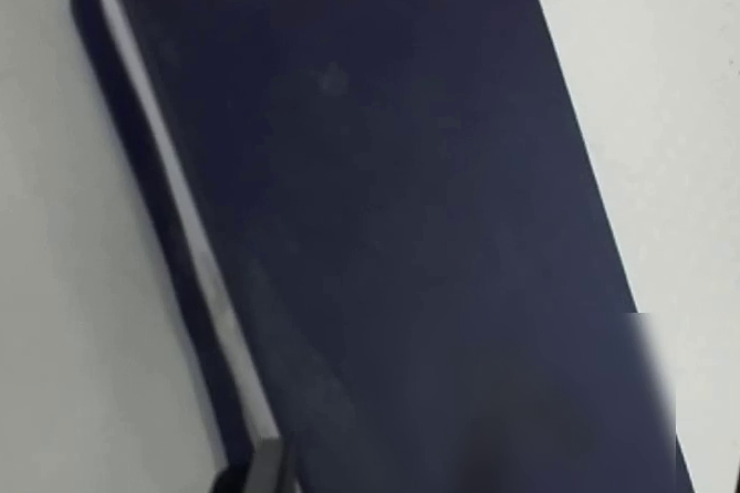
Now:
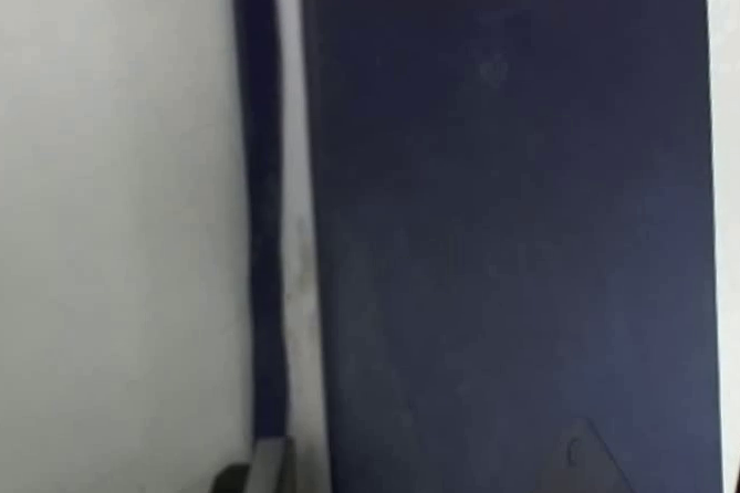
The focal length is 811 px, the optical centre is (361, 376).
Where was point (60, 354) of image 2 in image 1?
[47, 418]
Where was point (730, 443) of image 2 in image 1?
[665, 319]
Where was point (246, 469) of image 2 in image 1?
on the gripper
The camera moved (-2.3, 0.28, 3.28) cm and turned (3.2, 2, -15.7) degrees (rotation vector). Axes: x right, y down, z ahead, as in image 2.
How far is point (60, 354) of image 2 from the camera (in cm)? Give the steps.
Same point in image 1: (47, 418)
Lens distortion: small
Corrected for the turn = (47, 418) rotated by (-3.2, -2, 15.7) degrees = (8, 372)
Parallax in x = 8 − 60 = -52 px
Pixels from centre = 8 − 361 = -353 px
Depth = (focal length × move right − pixels from centre × move ahead) / parallax = (811 × (-2.3) − (-353) × 3.28) / (-52) = (-1865.3 − (-1157.84)) / (-52) = -707.46 / (-52) = 13.6 cm
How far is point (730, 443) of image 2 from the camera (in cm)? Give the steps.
Same point in image 1: (665, 319)
Lens distortion: small
Corrected for the turn = (665, 319) rotated by (-3.2, -2, 15.7) degrees = (631, 444)
Parallax in x = 631 − 730 = -99 px
Pixels from centre = 631 − 361 = 270 px
Depth = (focal length × move right − pixels from centre × move ahead) / parallax = (811 × (-2.3) − 270 × 3.28) / (-99) = (-1865.3 − 885.6) / (-99) = -2750.9 / (-99) = 27.8 cm
